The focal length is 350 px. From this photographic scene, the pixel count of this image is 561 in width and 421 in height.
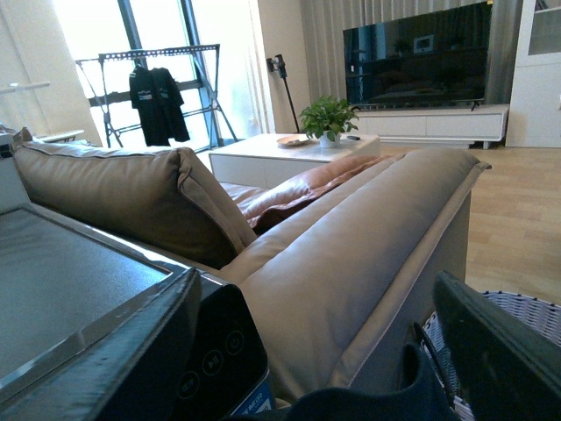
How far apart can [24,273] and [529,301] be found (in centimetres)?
104.1

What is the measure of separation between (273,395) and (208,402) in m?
0.08

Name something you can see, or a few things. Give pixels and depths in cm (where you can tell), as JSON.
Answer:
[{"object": "TV", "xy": [417, 62]}, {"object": "beige sofa", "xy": [350, 254], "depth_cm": 57.0}, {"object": "wicker basket", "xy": [526, 312], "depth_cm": 87.5}, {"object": "white coffee table", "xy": [281, 150]}, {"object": "drying rack", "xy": [159, 53]}]

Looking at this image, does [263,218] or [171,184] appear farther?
[263,218]

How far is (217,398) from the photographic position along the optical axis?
260 millimetres

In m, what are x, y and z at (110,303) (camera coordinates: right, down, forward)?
(-0.138, 0.071, 0.282)

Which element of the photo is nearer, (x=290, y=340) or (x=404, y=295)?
(x=290, y=340)

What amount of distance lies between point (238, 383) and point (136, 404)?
9.15 inches

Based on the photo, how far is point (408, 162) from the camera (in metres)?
0.96

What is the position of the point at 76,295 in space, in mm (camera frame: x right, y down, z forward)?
(-179, 70, 305)

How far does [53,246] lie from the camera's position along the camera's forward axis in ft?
1.38

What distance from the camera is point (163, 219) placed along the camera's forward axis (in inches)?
26.21

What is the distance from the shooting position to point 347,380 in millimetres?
445

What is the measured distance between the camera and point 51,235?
453mm

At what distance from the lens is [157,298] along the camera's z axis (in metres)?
0.08

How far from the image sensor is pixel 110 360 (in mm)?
63

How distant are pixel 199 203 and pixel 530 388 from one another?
612 mm

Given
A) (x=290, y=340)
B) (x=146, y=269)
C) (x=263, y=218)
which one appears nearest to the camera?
(x=146, y=269)
